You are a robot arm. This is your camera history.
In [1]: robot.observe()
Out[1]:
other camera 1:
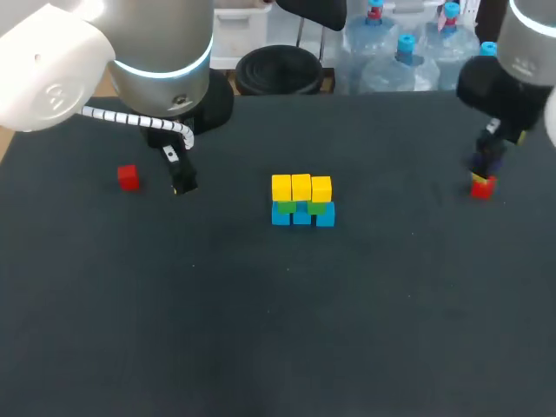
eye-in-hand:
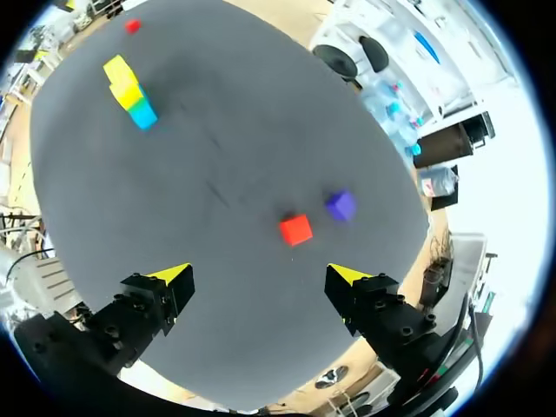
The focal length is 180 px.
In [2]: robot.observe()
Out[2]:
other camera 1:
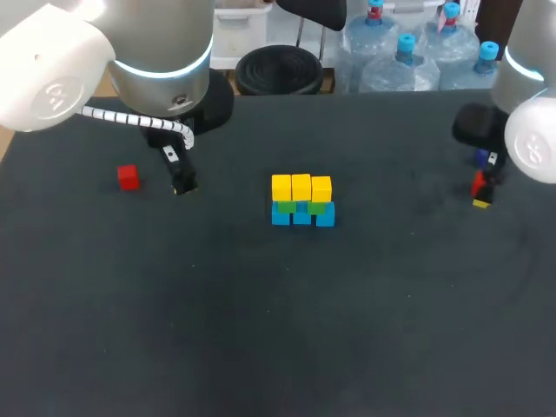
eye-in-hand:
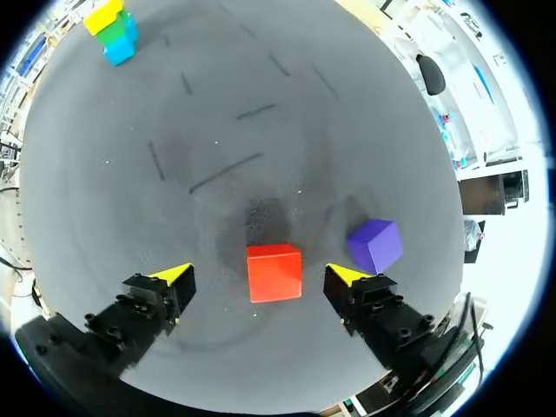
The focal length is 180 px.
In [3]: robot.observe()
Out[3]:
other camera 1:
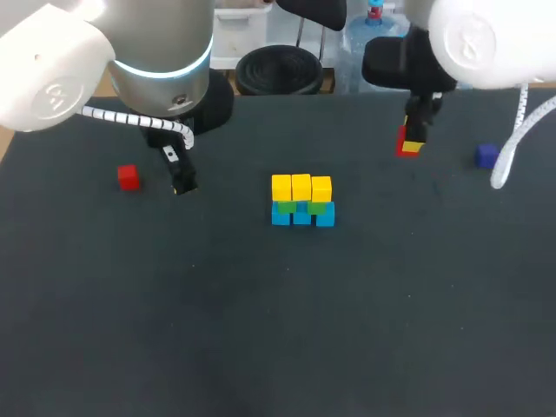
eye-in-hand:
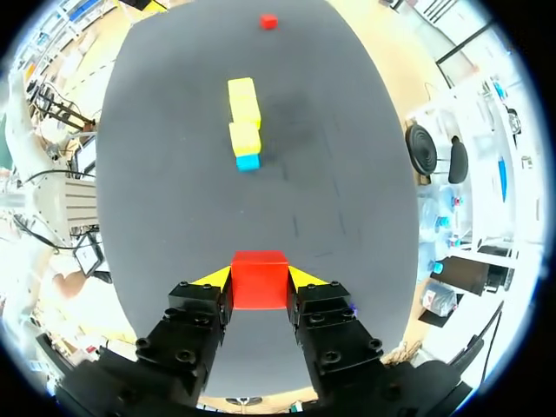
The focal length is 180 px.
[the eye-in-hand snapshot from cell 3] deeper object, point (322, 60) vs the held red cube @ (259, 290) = Point (322, 60)
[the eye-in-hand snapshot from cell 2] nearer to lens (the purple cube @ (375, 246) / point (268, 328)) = The purple cube @ (375, 246)
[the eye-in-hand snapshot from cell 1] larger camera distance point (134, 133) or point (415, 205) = Point (415, 205)
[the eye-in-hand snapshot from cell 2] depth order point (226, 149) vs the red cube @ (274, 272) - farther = Point (226, 149)
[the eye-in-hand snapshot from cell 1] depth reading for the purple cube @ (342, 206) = 24.3 cm
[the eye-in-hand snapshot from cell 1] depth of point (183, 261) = 22.5 cm
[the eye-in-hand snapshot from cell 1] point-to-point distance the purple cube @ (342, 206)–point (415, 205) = 25.4 cm
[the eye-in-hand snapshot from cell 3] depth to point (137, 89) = 26.8 cm
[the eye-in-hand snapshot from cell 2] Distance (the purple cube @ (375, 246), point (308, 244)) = 4.9 cm
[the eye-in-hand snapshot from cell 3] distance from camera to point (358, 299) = 29.5 cm
